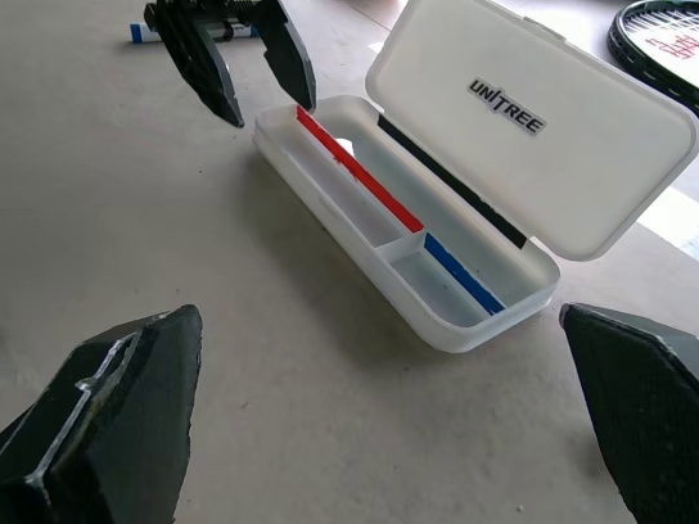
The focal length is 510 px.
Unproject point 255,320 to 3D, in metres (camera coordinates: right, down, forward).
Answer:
(-0.044, 0.027, 0.233)

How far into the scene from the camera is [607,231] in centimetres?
25.2

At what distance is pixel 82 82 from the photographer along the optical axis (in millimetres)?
340

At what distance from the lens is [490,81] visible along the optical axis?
29.1 centimetres

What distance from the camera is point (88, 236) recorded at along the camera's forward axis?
25.1 cm

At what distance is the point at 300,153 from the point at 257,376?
152 millimetres

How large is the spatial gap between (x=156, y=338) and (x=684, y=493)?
0.078 meters

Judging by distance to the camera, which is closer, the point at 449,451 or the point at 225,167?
the point at 449,451

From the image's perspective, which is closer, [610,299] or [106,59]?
[610,299]

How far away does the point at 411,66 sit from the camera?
32.4 centimetres

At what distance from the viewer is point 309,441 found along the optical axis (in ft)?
0.653

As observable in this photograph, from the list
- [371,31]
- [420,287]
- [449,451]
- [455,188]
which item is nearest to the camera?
[449,451]

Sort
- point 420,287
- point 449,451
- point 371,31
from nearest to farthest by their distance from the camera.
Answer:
1. point 449,451
2. point 420,287
3. point 371,31

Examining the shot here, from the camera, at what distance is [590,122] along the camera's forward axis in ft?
0.842

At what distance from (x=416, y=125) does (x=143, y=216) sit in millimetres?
175

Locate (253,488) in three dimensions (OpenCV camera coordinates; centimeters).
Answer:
(-3.5, 8.4, 18.4)

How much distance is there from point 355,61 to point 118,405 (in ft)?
1.292

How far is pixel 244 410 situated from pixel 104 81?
0.266 metres

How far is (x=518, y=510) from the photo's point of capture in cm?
19.2

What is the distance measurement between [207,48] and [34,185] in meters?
0.122

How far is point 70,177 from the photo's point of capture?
0.912ft

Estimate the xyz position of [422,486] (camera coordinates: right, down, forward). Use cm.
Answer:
(2.8, 8.6, 19.3)

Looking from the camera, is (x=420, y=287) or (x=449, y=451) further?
(x=420, y=287)
